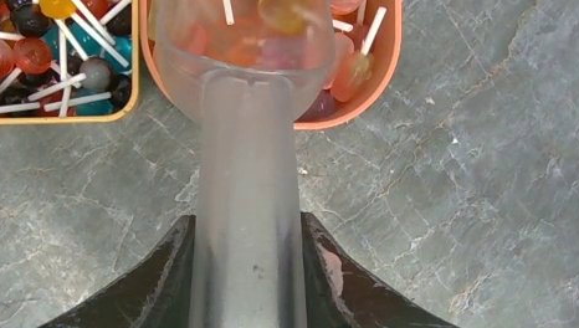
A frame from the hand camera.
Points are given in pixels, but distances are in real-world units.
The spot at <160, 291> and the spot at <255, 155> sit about 5 cm from each other.
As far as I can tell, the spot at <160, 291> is 9 cm from the camera.
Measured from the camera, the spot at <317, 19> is 18 cm away.
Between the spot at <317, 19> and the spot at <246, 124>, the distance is 6 cm.
